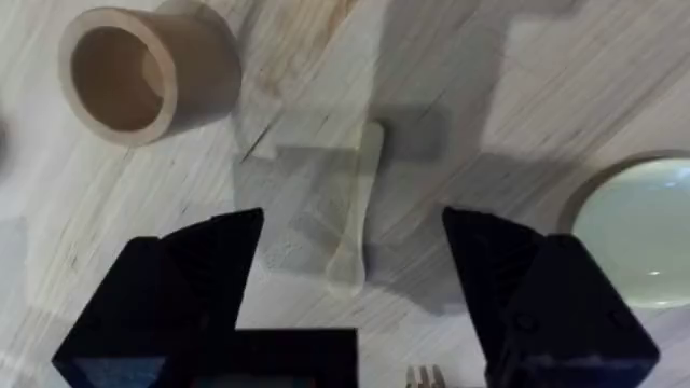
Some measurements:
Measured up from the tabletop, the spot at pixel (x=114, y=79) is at 3.4 centimetres.
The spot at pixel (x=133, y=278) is 10.4 centimetres above the tabletop.
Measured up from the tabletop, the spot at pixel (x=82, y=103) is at 5.8 centimetres.
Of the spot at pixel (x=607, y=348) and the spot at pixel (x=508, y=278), the spot at pixel (x=607, y=348) is higher.
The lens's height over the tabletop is 20.9 centimetres.
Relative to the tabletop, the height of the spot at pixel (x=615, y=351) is 13.6 centimetres.
